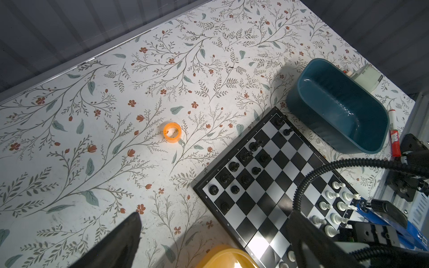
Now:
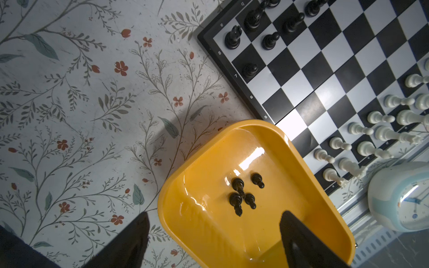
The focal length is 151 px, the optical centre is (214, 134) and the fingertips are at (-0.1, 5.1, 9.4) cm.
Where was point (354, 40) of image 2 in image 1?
[282, 185]
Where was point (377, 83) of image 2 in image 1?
[304, 208]
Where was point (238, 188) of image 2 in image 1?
out of view
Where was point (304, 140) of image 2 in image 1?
[269, 256]
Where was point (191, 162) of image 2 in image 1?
out of view
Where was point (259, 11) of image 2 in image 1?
[227, 173]
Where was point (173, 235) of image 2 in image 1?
out of view
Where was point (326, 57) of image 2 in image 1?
[269, 195]
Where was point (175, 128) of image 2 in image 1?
[173, 253]
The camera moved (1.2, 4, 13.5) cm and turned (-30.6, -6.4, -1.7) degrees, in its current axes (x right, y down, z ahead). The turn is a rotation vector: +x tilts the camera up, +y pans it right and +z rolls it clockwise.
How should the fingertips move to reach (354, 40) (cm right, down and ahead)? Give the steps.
Match in image 1: (282, 185)
Lens distortion: small, but non-square pixels can throw off triangulation
Depth ≈ 18.8 cm
Right of the camera ≈ 17.5 cm
Down from the camera ≈ -11.0 cm
Offset = (right, down, depth) - fingertips = (17.5, -11.0, 18.8) - (-0.1, 5.1, 9.4) = (17.6, -16.1, 9.4) cm
Would the fingertips close on that exact spot? no
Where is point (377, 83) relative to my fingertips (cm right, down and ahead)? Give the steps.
Match in image 1: (304, 208)
Lens distortion: small
Without the rotation = (304, 208) rotated by (30.6, 6.4, 1.7) degrees = (316, 127)
Disparity in x = 316 - 377 = -61 px
Pixels from centre = 316 - 214 = 102 px
Depth = (focal length * move right - pixels from centre * move ahead) / disparity = (151 * 1.2 - 102 * 13.5) / (-61) = (181.2 - 1377) / (-61) = -1195.8 / (-61) = 19.6 cm
Right of the camera ≈ 21.3 cm
Down from the camera ≈ -6.3 cm
Offset = (right, down, depth) - fingertips = (21.3, -6.3, 19.6) - (-0.1, 5.1, 9.4) = (21.4, -11.4, 10.2) cm
Would the fingertips close on that exact spot? no
